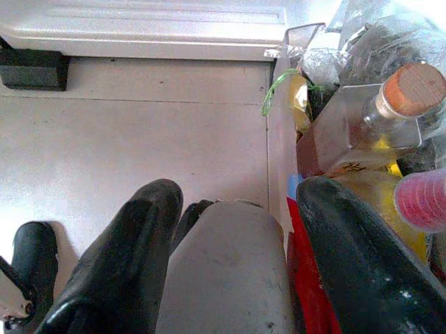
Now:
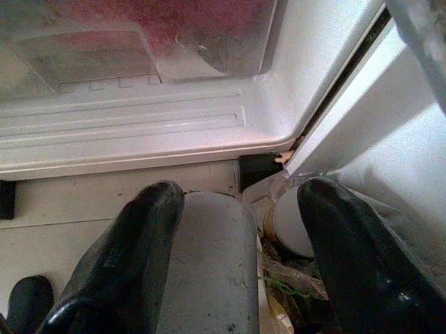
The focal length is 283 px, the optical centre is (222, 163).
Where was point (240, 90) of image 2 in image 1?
out of view
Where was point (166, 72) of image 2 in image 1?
out of view
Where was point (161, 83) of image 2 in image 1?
out of view
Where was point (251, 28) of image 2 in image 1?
out of view
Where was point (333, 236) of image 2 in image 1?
on the gripper
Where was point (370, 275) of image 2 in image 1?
on the gripper
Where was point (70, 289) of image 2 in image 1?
on the gripper
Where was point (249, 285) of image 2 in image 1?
on the gripper
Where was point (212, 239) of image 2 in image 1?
moved
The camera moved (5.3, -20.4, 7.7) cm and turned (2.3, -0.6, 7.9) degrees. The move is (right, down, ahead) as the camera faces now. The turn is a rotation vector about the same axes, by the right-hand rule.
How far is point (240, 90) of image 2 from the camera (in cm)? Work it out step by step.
In image 1: out of view, so can't triangulate
Depth ≈ 42.6 cm
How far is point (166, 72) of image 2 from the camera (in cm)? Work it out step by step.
In image 1: out of view, so can't triangulate
Depth ≈ 42.4 cm
